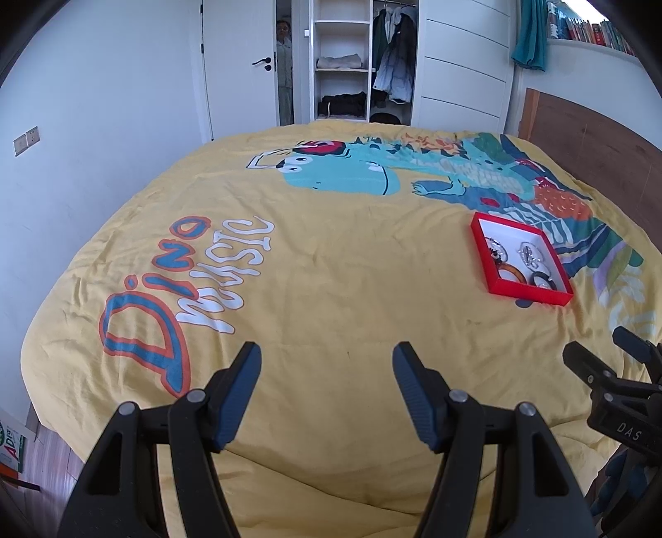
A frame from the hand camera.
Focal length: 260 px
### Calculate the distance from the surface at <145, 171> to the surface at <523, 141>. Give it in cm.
Approx. 236.2 cm

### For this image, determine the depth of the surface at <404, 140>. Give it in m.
Approx. 0.958 m

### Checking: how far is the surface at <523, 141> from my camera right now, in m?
Approx. 0.823 m

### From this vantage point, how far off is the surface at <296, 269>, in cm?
Approx. 40.2 cm

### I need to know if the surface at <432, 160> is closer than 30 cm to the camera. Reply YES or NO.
NO

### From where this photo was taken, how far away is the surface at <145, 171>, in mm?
Approx. 1388 mm

